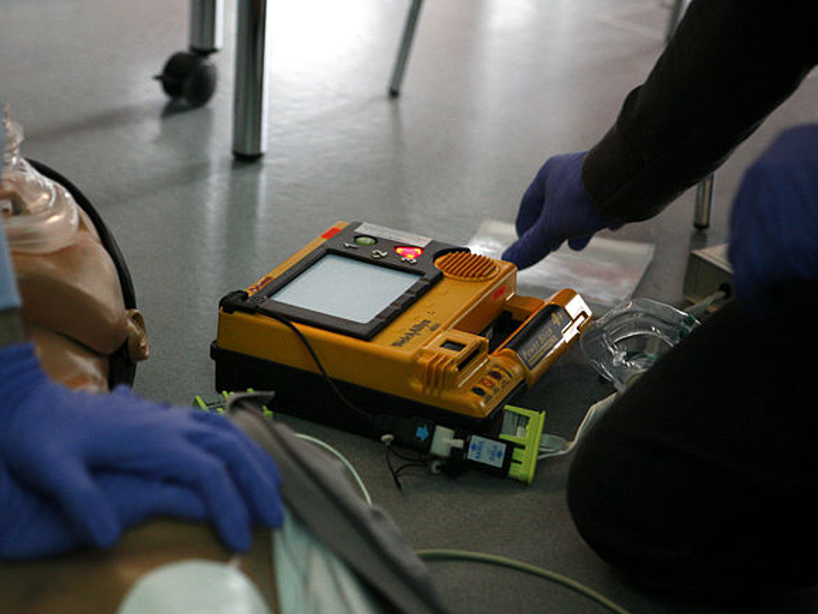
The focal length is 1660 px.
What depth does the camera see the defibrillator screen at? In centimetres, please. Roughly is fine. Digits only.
121
